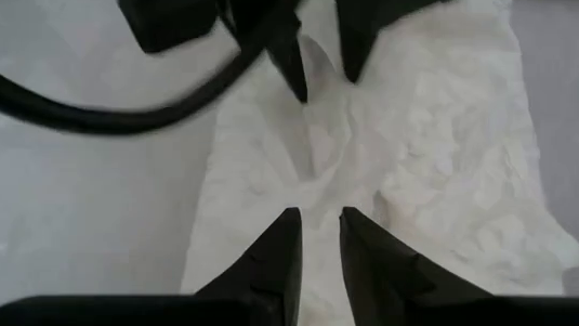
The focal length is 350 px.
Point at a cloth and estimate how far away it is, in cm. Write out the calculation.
Location: (447, 143)
Endpoints: (197, 209), (530, 118)
Size in pixels = √((530 - 197)² + (209 - 118)²) = 345 px
Real size ≈ 25.2 cm
Depth = focal length × real size / size in pixels = 350 × 25.2 / 345 = 25.6 cm
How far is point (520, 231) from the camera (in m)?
0.22
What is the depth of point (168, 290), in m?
0.21
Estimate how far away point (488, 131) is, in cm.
25.1
